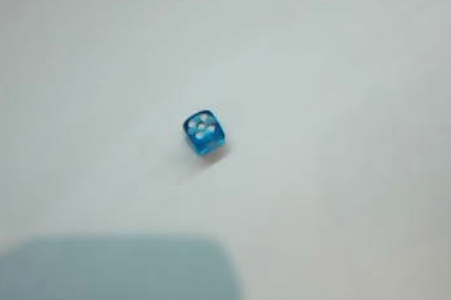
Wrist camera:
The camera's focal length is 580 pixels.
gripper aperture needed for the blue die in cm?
1.2 cm

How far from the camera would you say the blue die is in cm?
19.9 cm

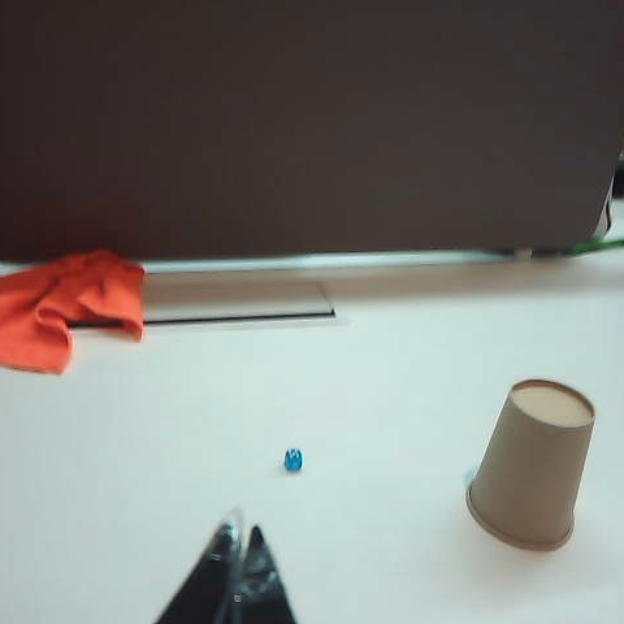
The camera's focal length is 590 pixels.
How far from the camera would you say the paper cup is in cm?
38.5 cm

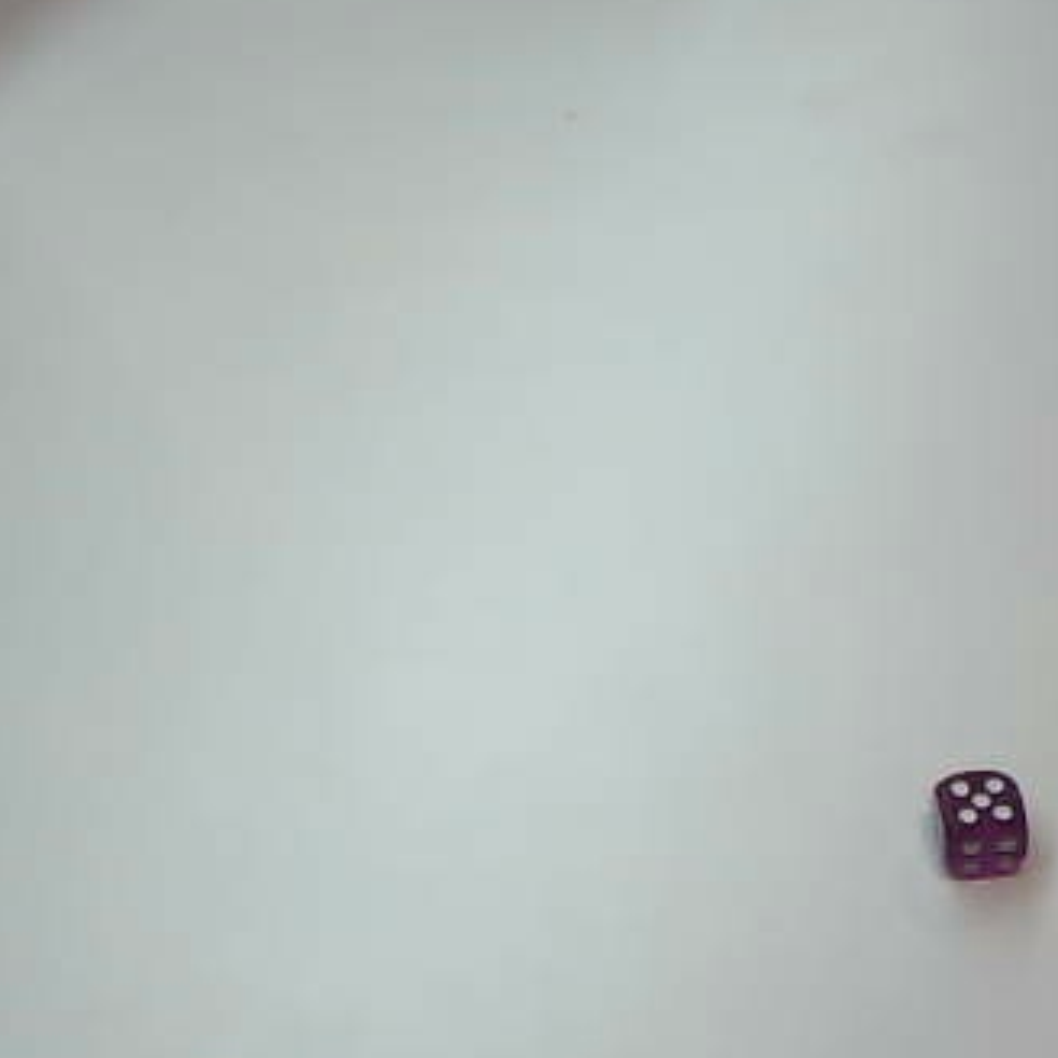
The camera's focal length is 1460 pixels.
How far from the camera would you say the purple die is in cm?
21.7 cm

